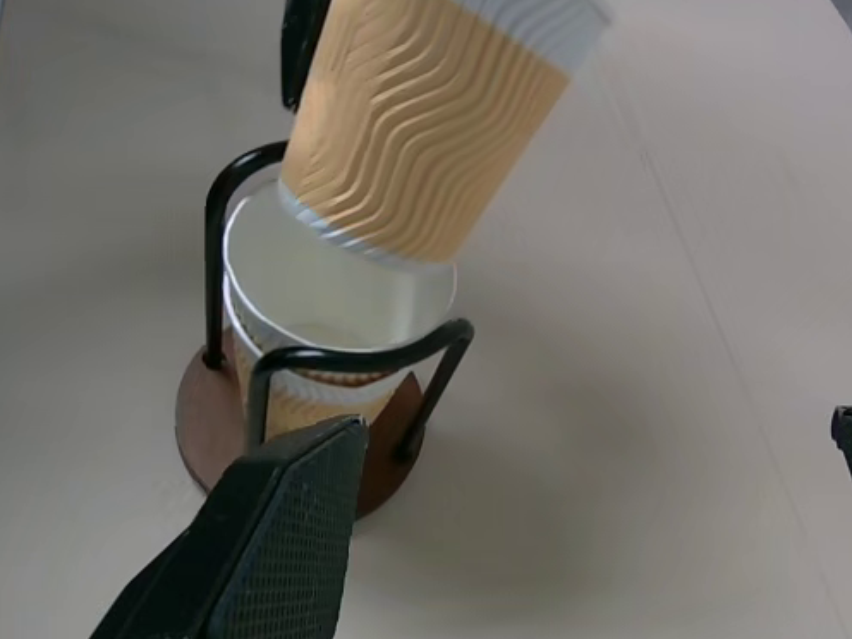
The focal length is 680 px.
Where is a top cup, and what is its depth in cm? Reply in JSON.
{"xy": [454, 42], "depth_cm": 15.2}
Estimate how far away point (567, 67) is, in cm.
16.7
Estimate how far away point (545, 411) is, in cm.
33.8
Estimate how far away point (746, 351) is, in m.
0.419
